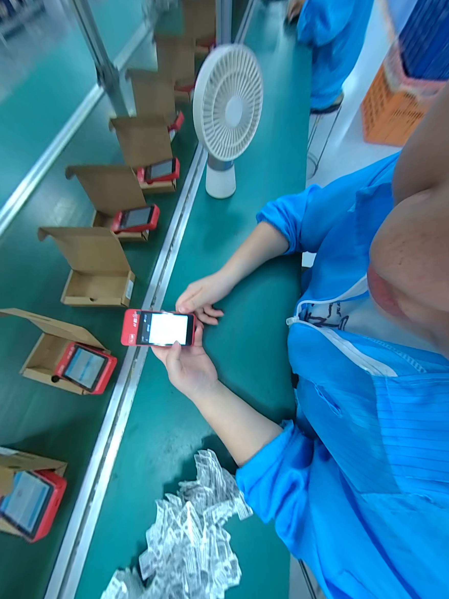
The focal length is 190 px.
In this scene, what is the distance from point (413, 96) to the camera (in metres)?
1.585

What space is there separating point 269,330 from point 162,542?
357 millimetres

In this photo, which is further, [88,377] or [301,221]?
[301,221]

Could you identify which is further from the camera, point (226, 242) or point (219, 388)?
point (226, 242)

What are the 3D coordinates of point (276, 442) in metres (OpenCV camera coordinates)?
(0.076, 0.212, 0.280)

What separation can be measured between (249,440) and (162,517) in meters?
0.175

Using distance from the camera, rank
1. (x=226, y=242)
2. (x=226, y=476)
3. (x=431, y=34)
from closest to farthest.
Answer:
1. (x=226, y=476)
2. (x=226, y=242)
3. (x=431, y=34)

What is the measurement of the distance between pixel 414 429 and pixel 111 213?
664 mm

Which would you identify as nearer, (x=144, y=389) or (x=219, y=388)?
(x=219, y=388)

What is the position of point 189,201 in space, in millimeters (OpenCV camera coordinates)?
(-96, -268, 517)

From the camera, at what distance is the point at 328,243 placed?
12.17 inches

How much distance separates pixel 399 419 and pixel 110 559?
0.453 meters

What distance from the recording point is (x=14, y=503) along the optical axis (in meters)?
0.282

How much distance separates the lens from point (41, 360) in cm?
38.0

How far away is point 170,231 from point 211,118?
9.58 inches

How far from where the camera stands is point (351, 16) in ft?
2.614

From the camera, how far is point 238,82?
1.020 feet

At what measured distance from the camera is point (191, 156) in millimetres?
633

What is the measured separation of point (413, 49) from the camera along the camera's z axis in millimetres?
1475

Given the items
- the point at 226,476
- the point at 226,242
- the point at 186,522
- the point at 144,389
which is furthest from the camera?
the point at 226,242

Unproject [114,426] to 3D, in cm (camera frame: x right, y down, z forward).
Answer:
(-20.1, 23.3, 34.6)

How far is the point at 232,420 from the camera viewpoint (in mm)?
294

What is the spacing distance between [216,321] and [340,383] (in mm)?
228
